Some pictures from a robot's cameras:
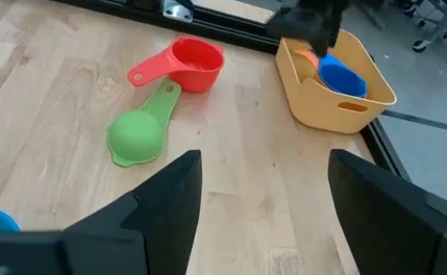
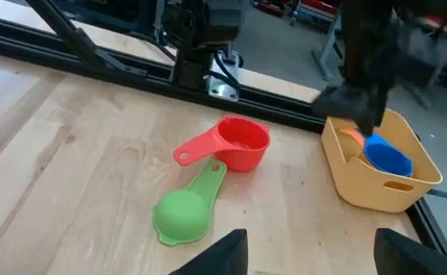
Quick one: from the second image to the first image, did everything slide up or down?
up
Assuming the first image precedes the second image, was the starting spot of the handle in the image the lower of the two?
no
